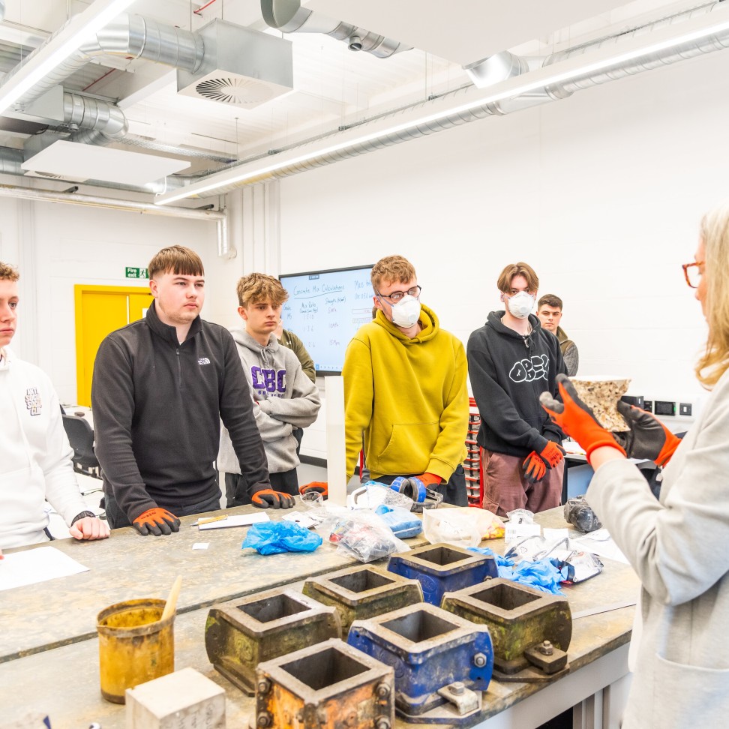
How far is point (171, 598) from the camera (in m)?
1.062
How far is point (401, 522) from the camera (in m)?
1.878
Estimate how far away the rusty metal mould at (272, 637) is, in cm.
109.9
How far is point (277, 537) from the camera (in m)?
1.740
